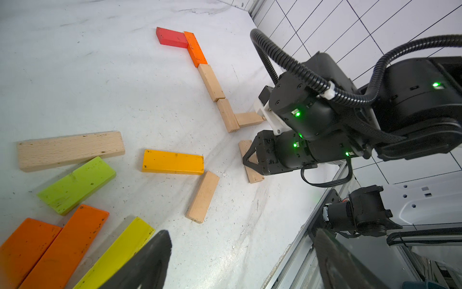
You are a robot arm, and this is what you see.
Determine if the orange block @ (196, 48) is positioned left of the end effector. yes
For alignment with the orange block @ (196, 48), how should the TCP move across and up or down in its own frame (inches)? left 3.9 in, up 4.2 in
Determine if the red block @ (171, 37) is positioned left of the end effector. yes
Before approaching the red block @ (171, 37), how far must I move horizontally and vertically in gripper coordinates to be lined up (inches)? left 5.8 in, up 4.9 in
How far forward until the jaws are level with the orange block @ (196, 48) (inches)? about 14.8 in
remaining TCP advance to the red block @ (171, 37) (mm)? about 352 mm
